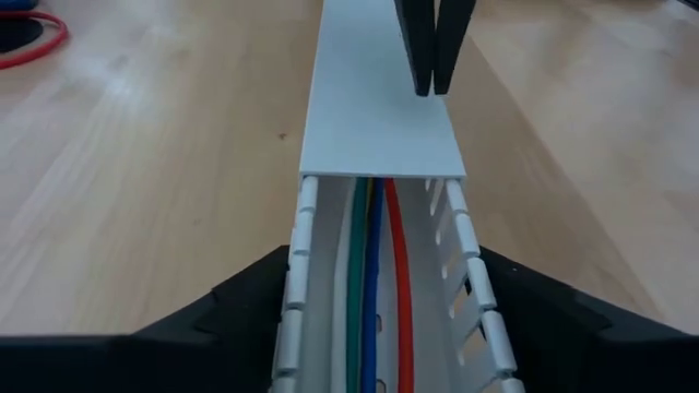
What advance is still needed to bring the fingertips level with the flat white cover @ (376,109), in millimetres? A rough figure will do. 39 millimetres
Along the tool's up/down axis, how far is the flat white cover @ (376,109) from the gripper's pointing line, in millimetres? A rough figure will do. up: 42 millimetres
